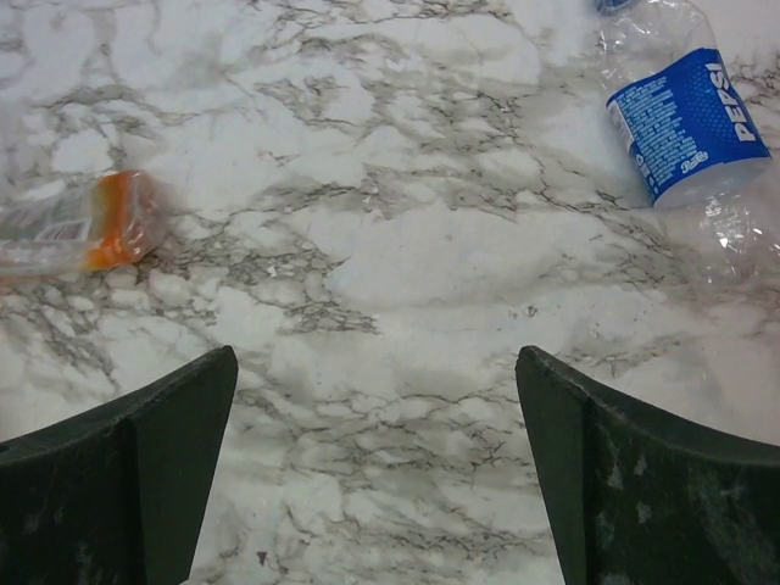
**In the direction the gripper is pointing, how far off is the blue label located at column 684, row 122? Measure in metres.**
0.172 m

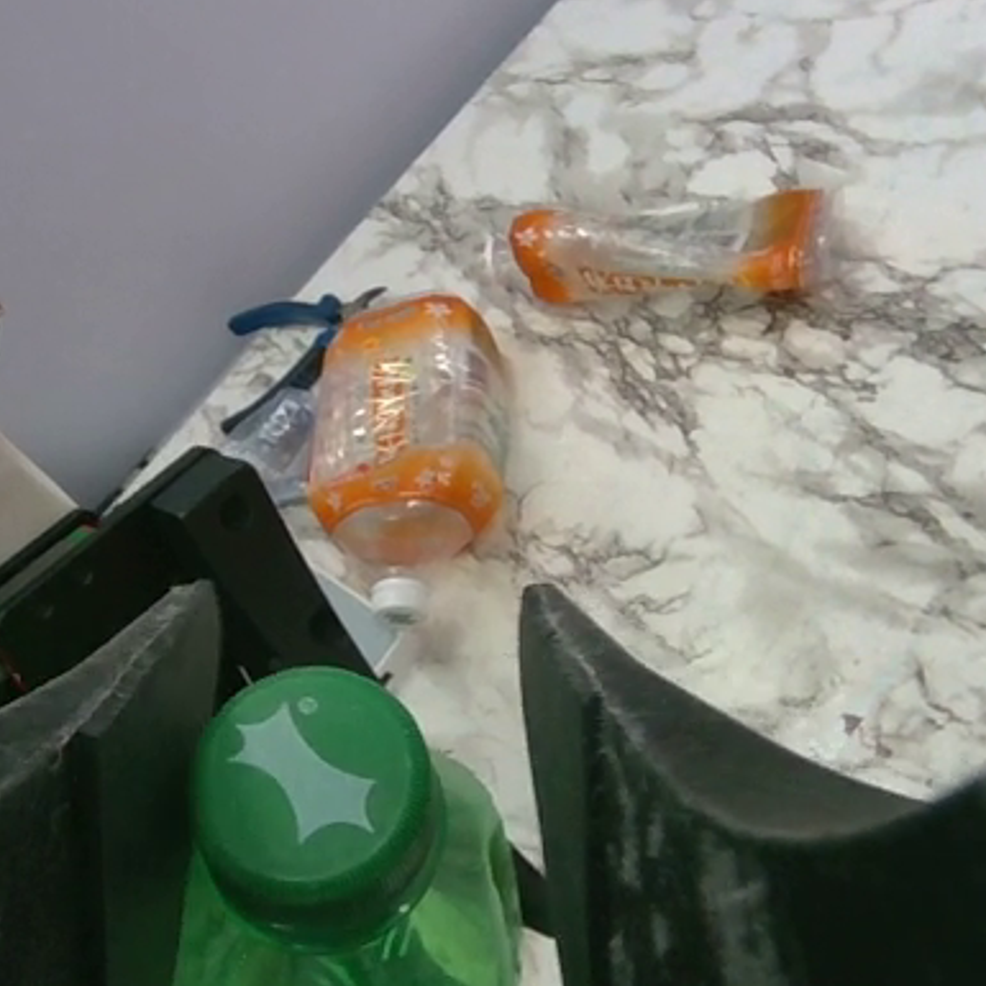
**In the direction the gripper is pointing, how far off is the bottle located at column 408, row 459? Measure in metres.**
0.276 m

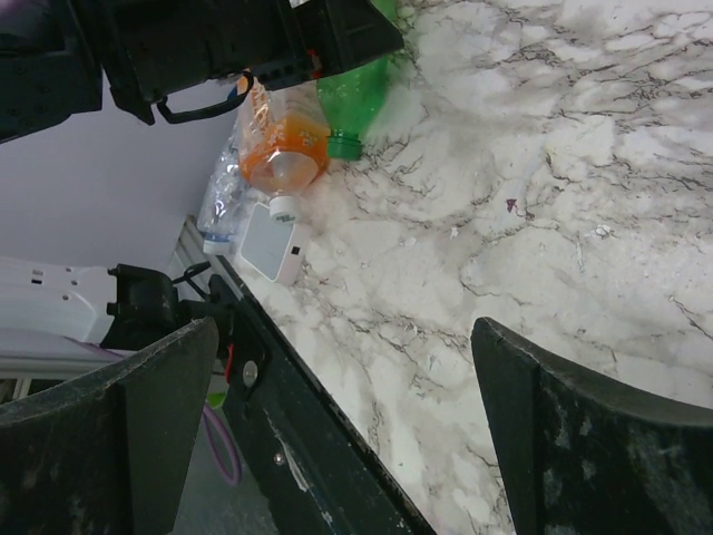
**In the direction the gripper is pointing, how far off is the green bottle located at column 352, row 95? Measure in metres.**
0.286 m

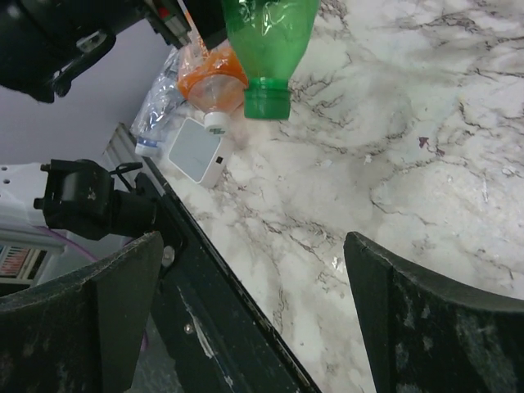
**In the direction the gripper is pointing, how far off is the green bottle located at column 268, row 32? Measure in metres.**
0.097 m

